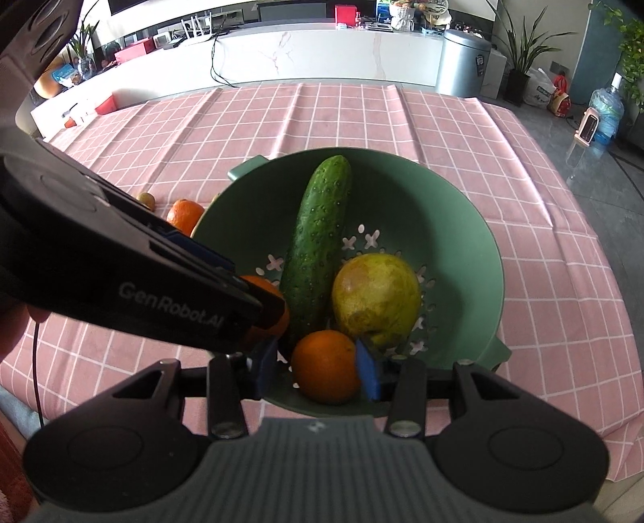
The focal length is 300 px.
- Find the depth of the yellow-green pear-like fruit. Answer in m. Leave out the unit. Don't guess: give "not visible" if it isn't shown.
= 0.178
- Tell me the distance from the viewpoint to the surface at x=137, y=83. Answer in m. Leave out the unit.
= 1.391
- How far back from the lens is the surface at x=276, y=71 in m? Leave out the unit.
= 1.426
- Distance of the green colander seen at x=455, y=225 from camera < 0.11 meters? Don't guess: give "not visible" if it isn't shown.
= no
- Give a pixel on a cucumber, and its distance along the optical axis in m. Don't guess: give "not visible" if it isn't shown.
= x=318, y=241, 0.205 meters
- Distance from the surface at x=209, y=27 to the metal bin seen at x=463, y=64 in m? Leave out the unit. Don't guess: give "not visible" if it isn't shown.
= 1.454
